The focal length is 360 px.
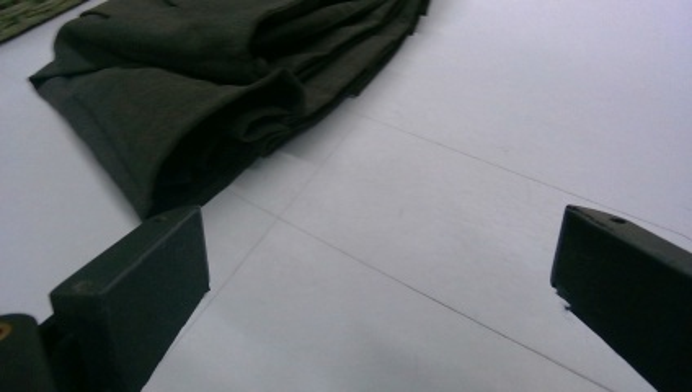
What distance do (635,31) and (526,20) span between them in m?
0.082

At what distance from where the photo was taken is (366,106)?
9.62 inches

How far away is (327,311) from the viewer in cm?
16.5

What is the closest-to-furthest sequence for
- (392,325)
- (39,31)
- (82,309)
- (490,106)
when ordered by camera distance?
1. (82,309)
2. (392,325)
3. (490,106)
4. (39,31)

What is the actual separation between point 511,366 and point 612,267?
0.092 m

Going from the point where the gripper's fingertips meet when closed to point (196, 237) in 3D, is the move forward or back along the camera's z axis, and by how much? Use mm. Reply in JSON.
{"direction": "back", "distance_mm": 27}

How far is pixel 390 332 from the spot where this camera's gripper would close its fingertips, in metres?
0.073

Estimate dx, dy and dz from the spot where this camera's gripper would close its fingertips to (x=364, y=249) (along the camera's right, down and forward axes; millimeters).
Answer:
(1, 21, 70)

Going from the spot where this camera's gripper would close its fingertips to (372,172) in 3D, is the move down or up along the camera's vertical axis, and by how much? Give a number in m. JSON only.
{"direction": "up", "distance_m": 0.020}

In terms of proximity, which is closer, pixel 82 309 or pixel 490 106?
pixel 82 309

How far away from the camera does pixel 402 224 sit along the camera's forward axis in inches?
7.50

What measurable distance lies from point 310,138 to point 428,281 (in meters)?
0.115

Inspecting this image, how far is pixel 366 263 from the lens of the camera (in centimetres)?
17.8

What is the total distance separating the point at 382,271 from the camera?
17.5 cm

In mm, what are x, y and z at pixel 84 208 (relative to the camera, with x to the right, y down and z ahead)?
(-151, 7, 203)

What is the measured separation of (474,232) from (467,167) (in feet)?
0.145

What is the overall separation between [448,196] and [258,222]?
106 millimetres

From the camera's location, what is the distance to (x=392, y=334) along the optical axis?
6.24 inches

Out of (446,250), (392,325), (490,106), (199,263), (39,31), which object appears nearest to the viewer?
(199,263)

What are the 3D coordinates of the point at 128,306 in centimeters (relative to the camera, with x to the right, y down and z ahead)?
(-3.8, 1.9, 6.2)

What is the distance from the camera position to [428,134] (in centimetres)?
22.7

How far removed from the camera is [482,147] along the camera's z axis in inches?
8.66

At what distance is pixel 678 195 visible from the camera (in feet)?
0.643

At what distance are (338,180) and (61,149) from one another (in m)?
0.185

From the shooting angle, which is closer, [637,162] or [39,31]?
[637,162]

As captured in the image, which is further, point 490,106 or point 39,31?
point 39,31

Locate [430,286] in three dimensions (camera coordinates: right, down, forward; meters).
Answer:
(0.041, 0.044, 0.170)
